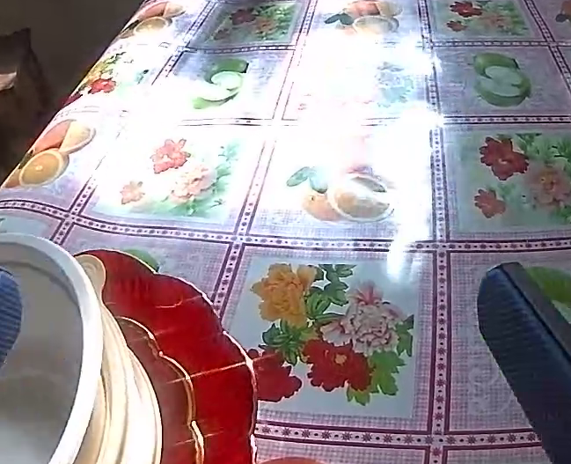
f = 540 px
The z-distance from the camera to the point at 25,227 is 35 cm.
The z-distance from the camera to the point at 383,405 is 25 cm.
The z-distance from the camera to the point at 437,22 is 50 cm.
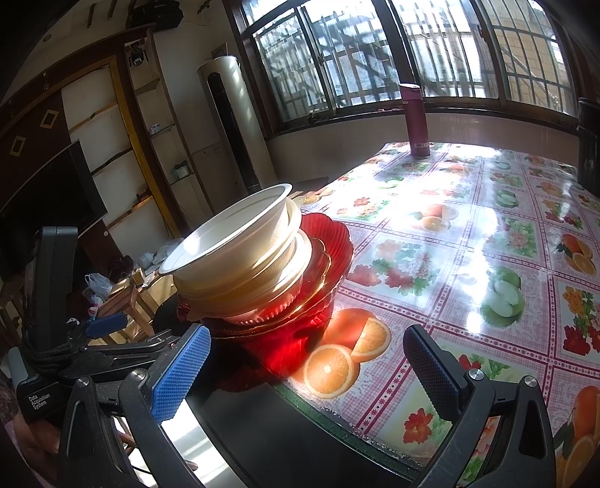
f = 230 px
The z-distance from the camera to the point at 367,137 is 139 cm.
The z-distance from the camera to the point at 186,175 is 169 cm.
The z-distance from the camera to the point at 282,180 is 215 cm.
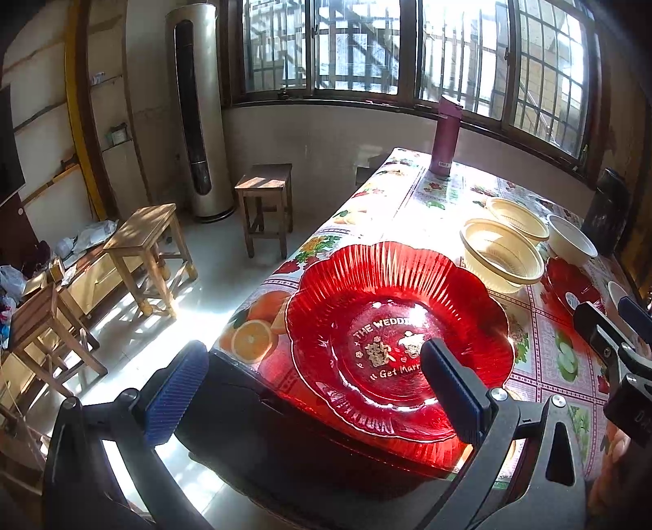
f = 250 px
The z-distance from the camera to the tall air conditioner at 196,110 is 130 cm.
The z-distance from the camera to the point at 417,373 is 19 cm.
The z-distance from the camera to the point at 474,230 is 32 cm.
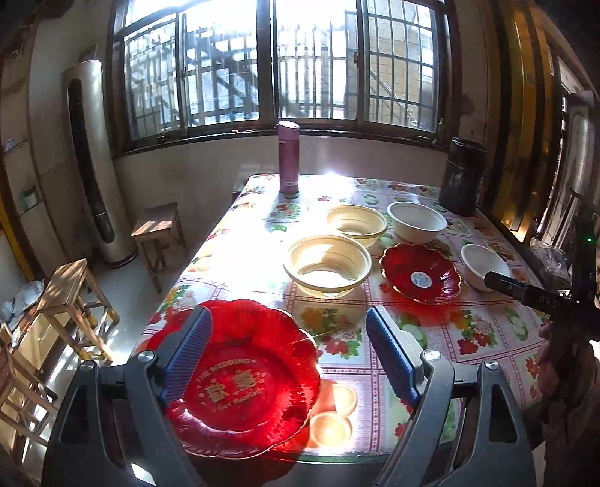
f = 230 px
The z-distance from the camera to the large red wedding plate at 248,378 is 24 cm.
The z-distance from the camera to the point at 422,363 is 7 cm.
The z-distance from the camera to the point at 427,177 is 134 cm.
